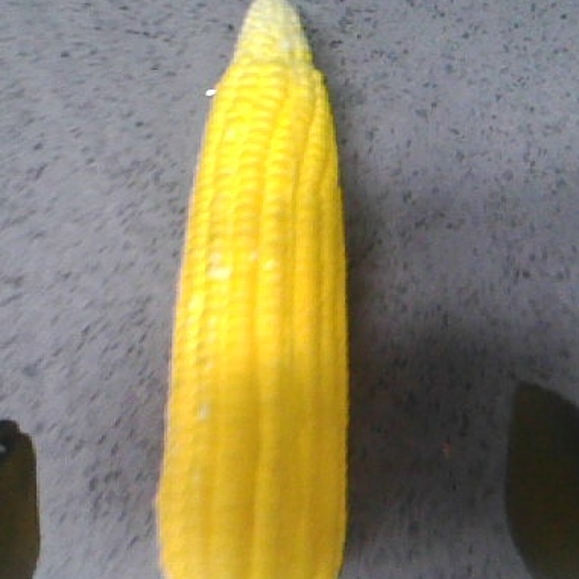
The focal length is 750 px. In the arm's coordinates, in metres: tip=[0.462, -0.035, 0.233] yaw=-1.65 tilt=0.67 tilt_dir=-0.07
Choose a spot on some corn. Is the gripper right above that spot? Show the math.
Corn: pixel (253, 484)
Spot straight below the gripper: (283, 484)
Offset right in the image ≈ -0.007 m
Offset up in the image ≈ 0.000 m
Image right, in the arm's axes = (cos(yaw), sin(yaw)) = (cos(-1.65), sin(-1.65)) = (-0.079, -0.997)
Image up, in the arm's axes = (-sin(yaw), cos(yaw)) = (0.997, -0.079)
Move = offset right × image right + offset up × image up = -0.007 × (-0.079, -0.997) + 0.000 × (0.997, -0.079) = (0.001, 0.007) m
Target = tip + move = (0.462, -0.035) + (0.001, 0.007) = (0.463, -0.028) m
Length of the move = √(0.001² + 0.007²) = 0.007 m
Lined up (within 0.02 m)? 0.007 < 0.02, so yes
